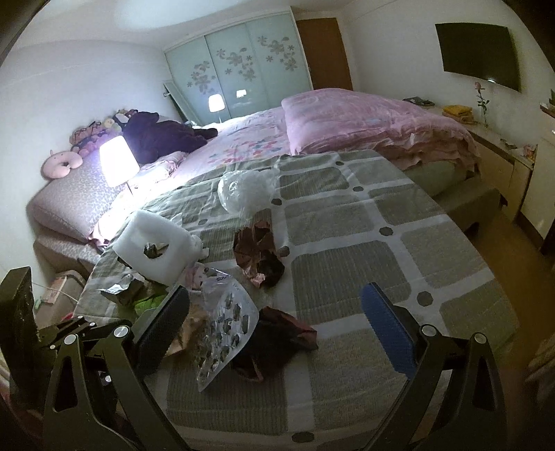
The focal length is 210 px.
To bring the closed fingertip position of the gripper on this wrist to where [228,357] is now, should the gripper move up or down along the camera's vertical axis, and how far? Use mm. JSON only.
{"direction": "down", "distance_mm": 57}

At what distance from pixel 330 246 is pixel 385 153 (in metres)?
0.579

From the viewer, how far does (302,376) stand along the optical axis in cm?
13.5

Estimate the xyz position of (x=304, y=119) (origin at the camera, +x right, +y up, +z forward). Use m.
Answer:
(0.120, 0.455, 0.814)

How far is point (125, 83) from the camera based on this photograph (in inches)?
61.97

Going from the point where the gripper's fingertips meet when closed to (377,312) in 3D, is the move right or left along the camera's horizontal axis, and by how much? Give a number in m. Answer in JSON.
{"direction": "right", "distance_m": 0.047}

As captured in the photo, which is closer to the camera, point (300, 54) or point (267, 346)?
point (267, 346)

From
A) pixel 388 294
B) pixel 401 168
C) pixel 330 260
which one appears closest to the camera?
pixel 388 294

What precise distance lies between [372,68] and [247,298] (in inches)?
149.25

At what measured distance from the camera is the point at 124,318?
0.207 meters

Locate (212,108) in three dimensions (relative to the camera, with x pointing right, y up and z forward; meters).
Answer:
(-0.716, 1.358, 2.072)

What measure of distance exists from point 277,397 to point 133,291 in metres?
0.214

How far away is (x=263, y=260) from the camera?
0.676 ft

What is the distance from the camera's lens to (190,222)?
13.37 inches

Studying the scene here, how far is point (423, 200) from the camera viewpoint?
0.254m

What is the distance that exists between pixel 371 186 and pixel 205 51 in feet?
12.423

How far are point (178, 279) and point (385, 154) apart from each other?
0.712m

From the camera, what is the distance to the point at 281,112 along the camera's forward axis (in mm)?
1738

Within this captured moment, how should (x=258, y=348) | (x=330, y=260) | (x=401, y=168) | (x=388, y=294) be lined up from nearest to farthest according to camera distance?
1. (x=258, y=348)
2. (x=388, y=294)
3. (x=330, y=260)
4. (x=401, y=168)

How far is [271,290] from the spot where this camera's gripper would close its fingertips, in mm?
81

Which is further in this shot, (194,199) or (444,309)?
(194,199)

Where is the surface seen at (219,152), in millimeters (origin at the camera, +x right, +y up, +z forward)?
(-327, 442, 1160)

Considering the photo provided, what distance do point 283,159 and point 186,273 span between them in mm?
354

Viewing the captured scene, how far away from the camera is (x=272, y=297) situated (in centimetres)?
20.0

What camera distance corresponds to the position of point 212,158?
1092mm

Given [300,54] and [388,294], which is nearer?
[388,294]

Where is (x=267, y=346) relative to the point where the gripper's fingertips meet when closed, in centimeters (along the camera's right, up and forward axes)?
(-0.7, -5.0, 1.2)
